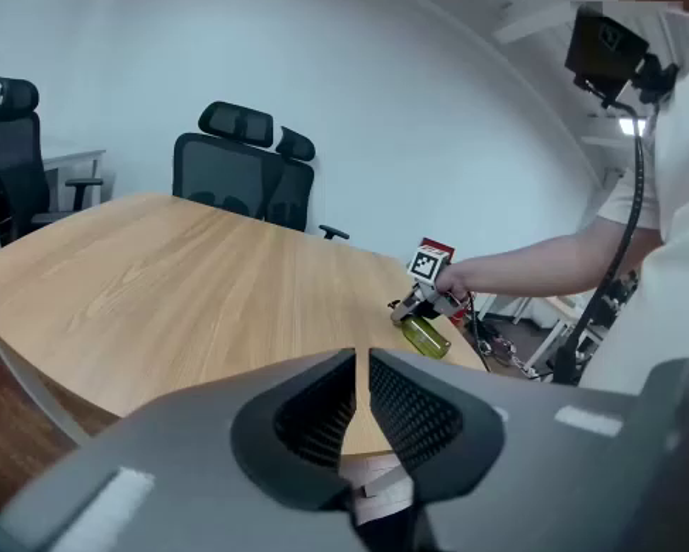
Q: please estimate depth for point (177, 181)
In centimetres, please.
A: around 70.4 cm
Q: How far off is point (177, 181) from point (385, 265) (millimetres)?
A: around 895 mm
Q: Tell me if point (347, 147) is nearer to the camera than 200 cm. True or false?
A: true
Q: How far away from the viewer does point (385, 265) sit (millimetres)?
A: around 793 mm
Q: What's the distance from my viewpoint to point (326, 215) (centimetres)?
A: around 133.7 cm
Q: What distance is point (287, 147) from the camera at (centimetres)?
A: around 97.9 cm
